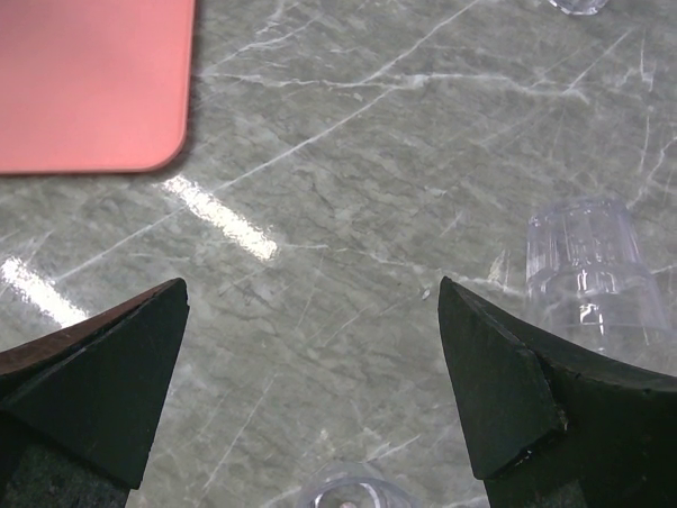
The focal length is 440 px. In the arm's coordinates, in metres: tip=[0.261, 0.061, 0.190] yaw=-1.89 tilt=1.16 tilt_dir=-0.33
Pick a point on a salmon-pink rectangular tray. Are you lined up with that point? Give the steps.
Salmon-pink rectangular tray: pixel (73, 57)
Spot straight below the gripper: (315, 331)
Gap right in the image: about -0.211 m
Gap up in the image: about 0.230 m
Image right, in the arm's axes = (cos(yaw), sin(yaw)) = (cos(-1.89), sin(-1.89)) = (-0.314, -0.949)
Image up, in the arm's axes = (-sin(yaw), cos(yaw)) = (0.949, -0.314)
Move = gap right * image right + gap up * image up = -0.211 * (-0.314, -0.949) + 0.230 * (0.949, -0.314) = (0.285, 0.128) m
Target = tip + move = (0.261, 0.061) + (0.285, 0.128) = (0.546, 0.189) m
Length of the move = sqrt(0.285^2 + 0.128^2) = 0.312 m
Lined up (within 0.02 m)? 0.312 >= 0.02, so no
